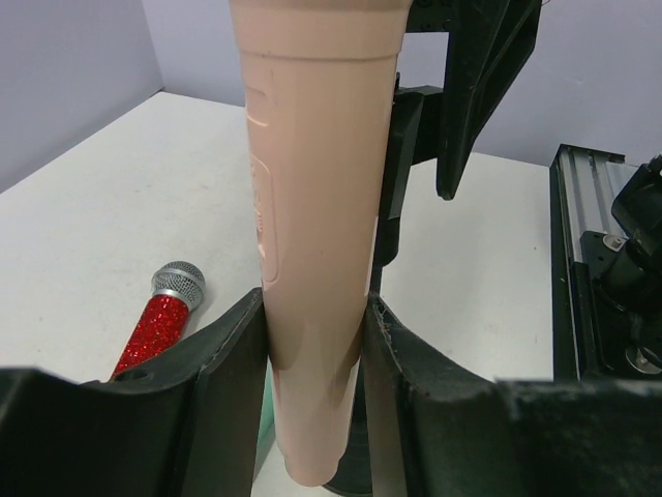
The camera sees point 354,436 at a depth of 31 cm.
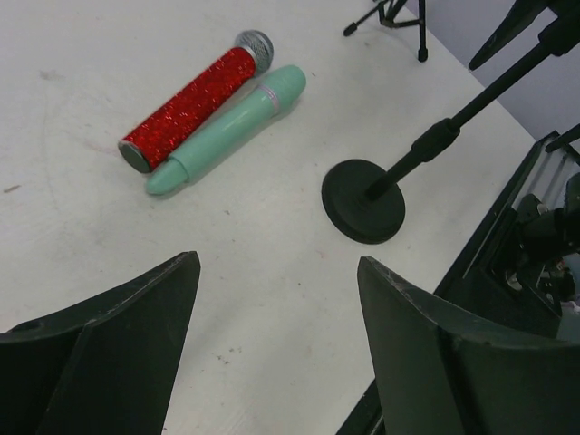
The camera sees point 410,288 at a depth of 11 cm.
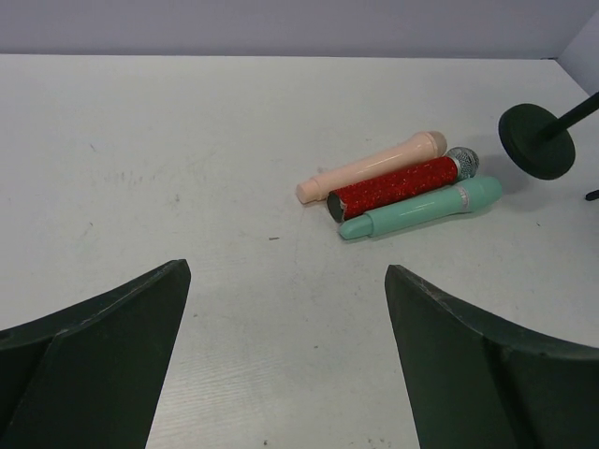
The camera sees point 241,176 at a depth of 47 cm.
